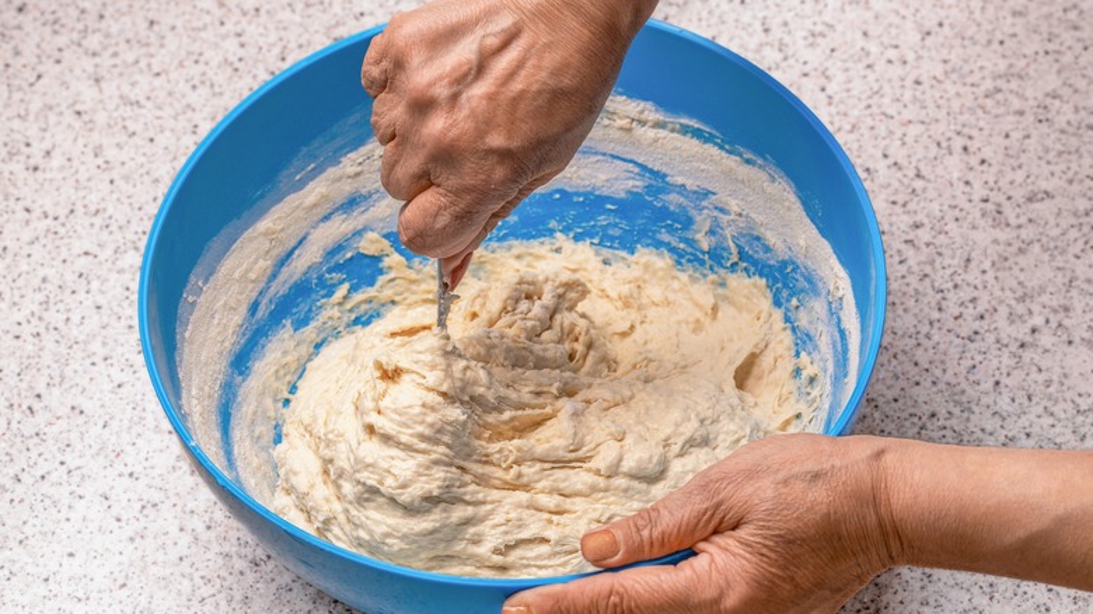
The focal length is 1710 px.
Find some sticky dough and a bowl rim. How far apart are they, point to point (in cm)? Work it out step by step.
Sticky dough: pixel (531, 404), depth ≈ 76.0 cm
Bowl rim: pixel (435, 575), depth ≈ 63.5 cm
Difference in the image plane ≈ 6.6 cm
Depth difference = 76.0 − 63.5 = 12.5 cm
Distance = √(difference in the image plane² + depth difference²) = √(6.6² + 12.5²) = 14.1 cm
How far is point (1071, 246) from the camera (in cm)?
84.3
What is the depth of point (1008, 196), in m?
0.859
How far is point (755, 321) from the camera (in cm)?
81.8
